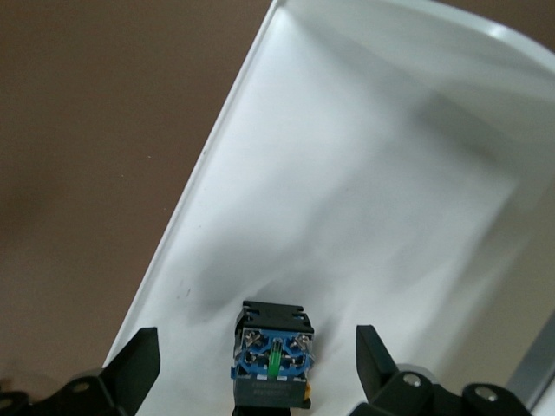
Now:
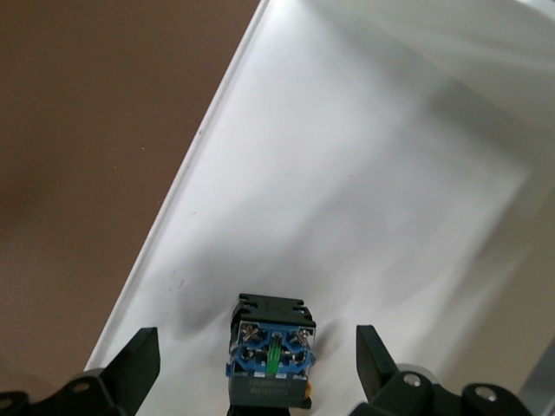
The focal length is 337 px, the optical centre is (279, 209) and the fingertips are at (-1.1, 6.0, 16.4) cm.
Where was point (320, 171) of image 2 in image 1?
[316, 182]
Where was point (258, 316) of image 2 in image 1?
[260, 323]
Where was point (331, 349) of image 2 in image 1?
[331, 350]
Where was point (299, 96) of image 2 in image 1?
[296, 115]
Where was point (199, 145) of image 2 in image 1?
[204, 163]
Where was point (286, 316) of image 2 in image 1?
[286, 323]
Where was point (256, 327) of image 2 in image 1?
[258, 334]
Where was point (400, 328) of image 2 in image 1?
[405, 313]
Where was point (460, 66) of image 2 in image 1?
[445, 84]
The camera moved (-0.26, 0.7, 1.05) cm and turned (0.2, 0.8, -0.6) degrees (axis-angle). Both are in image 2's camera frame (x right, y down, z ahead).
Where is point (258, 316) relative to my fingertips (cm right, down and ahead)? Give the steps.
Same point in image 1: (260, 323)
Lens distortion: small
Without the rotation = (260, 323) rotated by (-0.2, -0.8, 0.6) degrees = (254, 324)
Shift in y = 324 - 316 = 8 px, too small to triangulate
Depth ≈ 14.5 cm
Right of the camera = (x - centre x) · depth / focal length = (258 - 279) · 14.5 / 337 = -0.9 cm
Down from the camera = (y - centre y) · depth / focal length = (316 - 209) · 14.5 / 337 = 4.6 cm
From the fingertips = (right, down, depth) - fingertips = (-0.9, 4.6, 14.5) - (-1.1, 6.0, 16.4) = (0.2, -1.4, -1.9) cm
Between the fingers? maybe
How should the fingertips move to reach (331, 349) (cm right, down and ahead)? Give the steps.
Same point in image 1: (331, 350)
Lens distortion: small
Without the rotation = (331, 350) rotated by (-0.2, -0.8, 0.6) degrees = (325, 352)
Shift in x = 325 - 331 = -6 px, too small to triangulate
Depth ≈ 17.8 cm
Right of the camera = (x - centre x) · depth / focal length = (331 - 279) · 17.8 / 337 = 2.7 cm
Down from the camera = (y - centre y) · depth / focal length = (349 - 209) · 17.8 / 337 = 7.4 cm
From the fingertips = (right, down, depth) - fingertips = (2.7, 7.4, 17.8) - (-1.1, 6.0, 16.4) = (3.8, 1.4, 1.4) cm
Between the fingers? maybe
